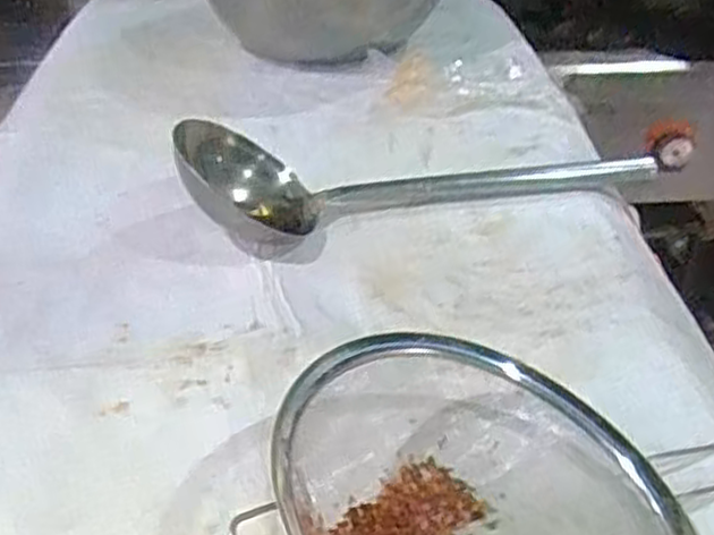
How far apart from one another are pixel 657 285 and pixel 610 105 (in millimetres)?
864

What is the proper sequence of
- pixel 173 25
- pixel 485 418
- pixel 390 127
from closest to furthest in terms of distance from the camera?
pixel 485 418, pixel 390 127, pixel 173 25

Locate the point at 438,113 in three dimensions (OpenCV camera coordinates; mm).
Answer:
(82, -155, 851)

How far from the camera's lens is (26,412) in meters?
0.52

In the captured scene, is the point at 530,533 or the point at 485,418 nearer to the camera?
the point at 530,533

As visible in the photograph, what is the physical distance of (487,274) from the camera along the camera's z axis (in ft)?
2.07

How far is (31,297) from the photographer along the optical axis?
0.60 m

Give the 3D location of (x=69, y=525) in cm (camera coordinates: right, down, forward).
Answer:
(-15.4, 13.8, 44.9)

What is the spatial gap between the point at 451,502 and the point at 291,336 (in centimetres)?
16.6

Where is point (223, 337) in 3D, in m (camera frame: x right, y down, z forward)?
(-0.090, 0.047, 0.566)

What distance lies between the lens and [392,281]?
619 millimetres

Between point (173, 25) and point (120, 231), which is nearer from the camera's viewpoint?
point (120, 231)

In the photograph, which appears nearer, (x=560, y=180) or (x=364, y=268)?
(x=364, y=268)

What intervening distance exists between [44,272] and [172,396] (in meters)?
0.18

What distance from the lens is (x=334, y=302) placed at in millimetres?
601

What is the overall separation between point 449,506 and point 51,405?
25.1cm

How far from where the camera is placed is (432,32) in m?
0.99

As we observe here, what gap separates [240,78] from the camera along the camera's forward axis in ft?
3.06

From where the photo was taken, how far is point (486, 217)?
686mm

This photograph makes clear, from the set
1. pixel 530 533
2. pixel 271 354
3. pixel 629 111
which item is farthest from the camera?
pixel 629 111

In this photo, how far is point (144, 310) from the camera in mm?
591

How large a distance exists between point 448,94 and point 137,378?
1.564 feet

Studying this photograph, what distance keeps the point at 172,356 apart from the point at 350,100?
0.44 metres
